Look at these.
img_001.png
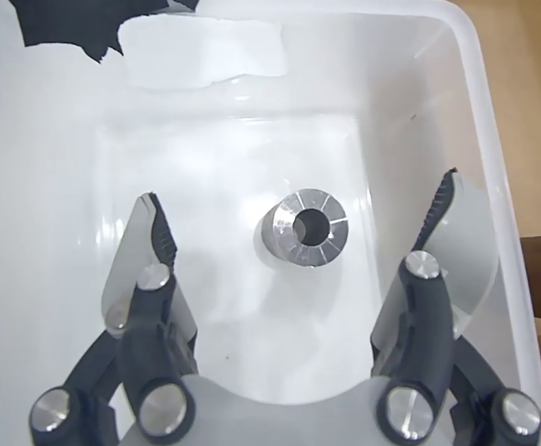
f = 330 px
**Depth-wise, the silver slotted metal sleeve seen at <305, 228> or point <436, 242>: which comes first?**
point <436, 242>

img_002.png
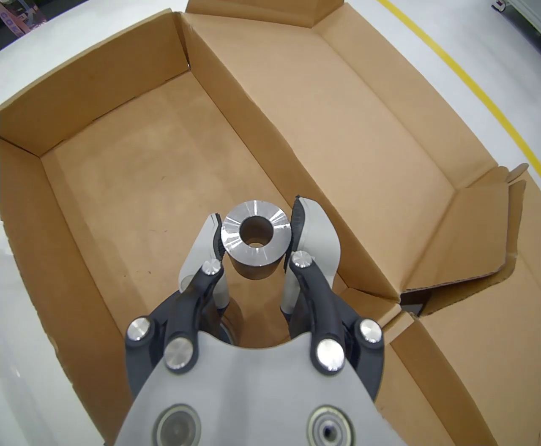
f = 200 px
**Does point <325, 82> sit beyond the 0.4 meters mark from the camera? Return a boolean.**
False

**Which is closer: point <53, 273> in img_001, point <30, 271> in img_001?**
point <30, 271> in img_001

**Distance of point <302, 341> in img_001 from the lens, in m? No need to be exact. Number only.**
0.21

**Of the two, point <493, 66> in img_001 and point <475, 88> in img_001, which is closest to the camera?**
point <475, 88> in img_001

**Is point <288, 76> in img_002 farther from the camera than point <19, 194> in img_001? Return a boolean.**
True

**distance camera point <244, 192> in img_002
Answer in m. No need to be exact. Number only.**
0.21

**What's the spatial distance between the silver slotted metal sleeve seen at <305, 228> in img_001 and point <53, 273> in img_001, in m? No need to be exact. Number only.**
0.14

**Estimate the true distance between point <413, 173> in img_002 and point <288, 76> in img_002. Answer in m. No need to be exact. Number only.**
0.16

